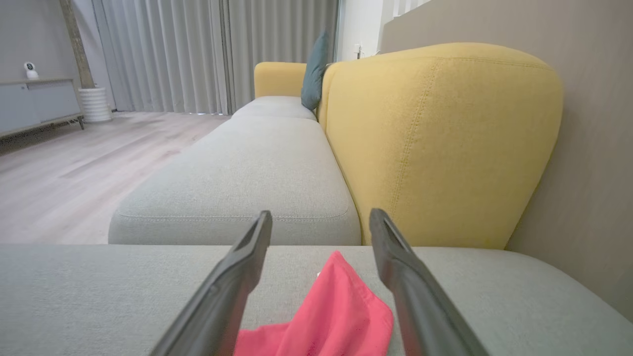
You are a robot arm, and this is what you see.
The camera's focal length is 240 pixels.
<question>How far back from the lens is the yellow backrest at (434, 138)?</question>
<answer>around 1.3 ft</answer>
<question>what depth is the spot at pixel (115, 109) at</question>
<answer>around 10.9 ft</answer>
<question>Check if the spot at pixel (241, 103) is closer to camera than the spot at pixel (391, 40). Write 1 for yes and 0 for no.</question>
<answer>0</answer>
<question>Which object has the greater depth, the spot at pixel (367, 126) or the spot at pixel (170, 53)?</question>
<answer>the spot at pixel (170, 53)</answer>
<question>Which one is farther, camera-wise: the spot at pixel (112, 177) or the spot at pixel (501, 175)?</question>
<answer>the spot at pixel (112, 177)</answer>
